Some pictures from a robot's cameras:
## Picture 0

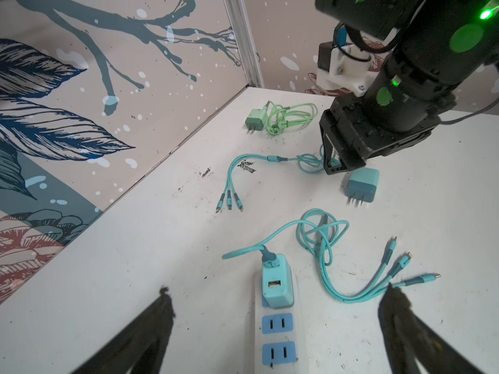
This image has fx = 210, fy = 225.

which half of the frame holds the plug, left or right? right
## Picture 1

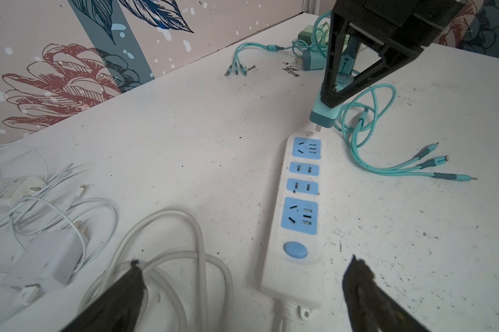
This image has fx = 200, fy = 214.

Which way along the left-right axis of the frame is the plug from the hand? right
